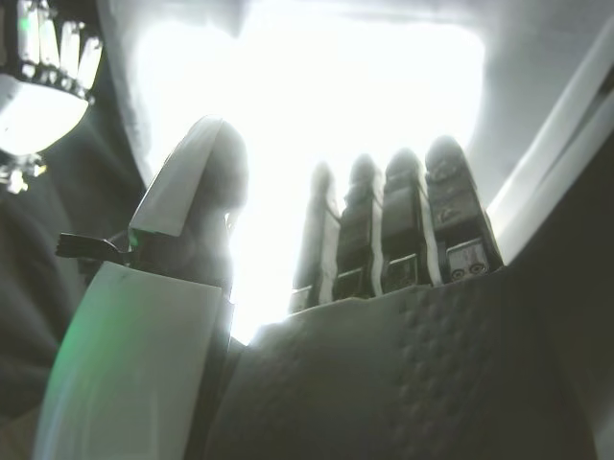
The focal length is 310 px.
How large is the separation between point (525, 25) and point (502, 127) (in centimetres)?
8.2

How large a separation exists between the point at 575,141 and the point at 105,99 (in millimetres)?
654

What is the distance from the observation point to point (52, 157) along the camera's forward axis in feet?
1.740

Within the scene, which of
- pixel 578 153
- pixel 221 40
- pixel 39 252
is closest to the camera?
pixel 578 153

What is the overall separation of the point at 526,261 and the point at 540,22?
0.705 ft

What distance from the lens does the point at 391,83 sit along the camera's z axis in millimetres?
328

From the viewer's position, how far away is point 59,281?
647 mm

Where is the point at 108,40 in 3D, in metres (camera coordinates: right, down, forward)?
(-0.321, -0.299, 0.454)

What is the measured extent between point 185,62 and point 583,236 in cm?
51.2

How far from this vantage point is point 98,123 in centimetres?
53.3

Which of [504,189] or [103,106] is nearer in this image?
[504,189]

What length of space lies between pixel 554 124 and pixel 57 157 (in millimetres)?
712

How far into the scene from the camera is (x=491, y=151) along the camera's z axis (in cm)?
30.9

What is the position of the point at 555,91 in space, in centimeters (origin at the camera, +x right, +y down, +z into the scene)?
(19.3, -13.0, 26.5)

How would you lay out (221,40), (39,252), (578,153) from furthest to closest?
(39,252)
(221,40)
(578,153)

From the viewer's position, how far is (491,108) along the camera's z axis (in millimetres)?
295

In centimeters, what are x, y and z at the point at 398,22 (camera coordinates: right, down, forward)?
(6.6, -21.2, 29.9)

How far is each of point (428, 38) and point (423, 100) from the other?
0.053m

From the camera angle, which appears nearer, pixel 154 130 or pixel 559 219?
pixel 559 219

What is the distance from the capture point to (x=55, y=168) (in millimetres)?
539

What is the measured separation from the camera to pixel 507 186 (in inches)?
12.29

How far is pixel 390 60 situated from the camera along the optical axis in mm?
318

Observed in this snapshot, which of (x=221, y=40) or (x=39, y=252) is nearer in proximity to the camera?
(x=221, y=40)
